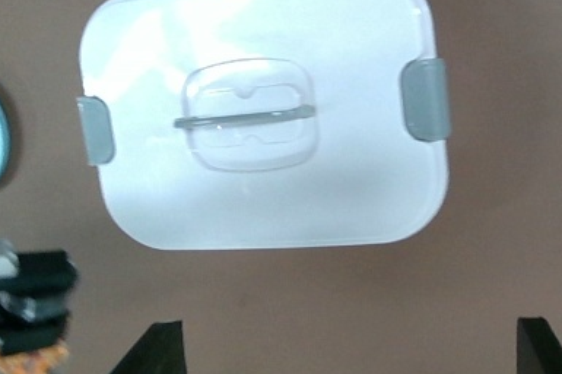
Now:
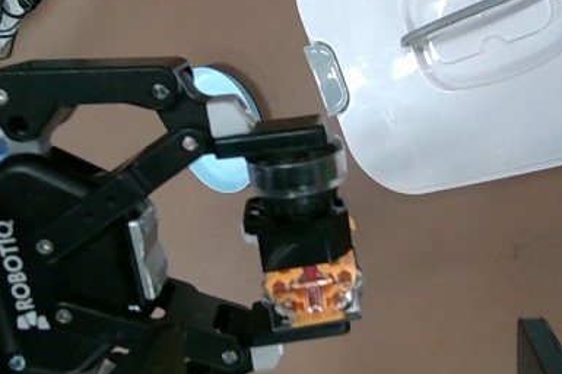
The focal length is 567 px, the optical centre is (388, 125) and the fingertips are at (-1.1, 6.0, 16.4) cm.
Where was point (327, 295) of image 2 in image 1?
[42, 368]
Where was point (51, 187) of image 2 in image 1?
out of view
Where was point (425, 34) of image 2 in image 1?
[197, 121]
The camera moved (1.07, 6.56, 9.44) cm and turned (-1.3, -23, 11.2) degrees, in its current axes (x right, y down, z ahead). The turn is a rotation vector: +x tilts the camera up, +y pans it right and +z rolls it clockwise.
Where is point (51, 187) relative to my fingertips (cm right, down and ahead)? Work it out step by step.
In image 1: out of view, so can't triangulate
Estimated depth ≈ 20.8 cm
Right of the camera = (x - centre x) * depth / focal length = (51 - 388) * 20.8 / 567 = -12.4 cm
Down from the camera = (y - centre y) * depth / focal length = (187 - 125) * 20.8 / 567 = 2.3 cm
Offset = (right, down, depth) - fingertips = (-12.4, 2.3, 20.8) - (-1.1, 6.0, 16.4) = (-11.3, -3.7, 4.4) cm
Would the fingertips close on that exact spot? no
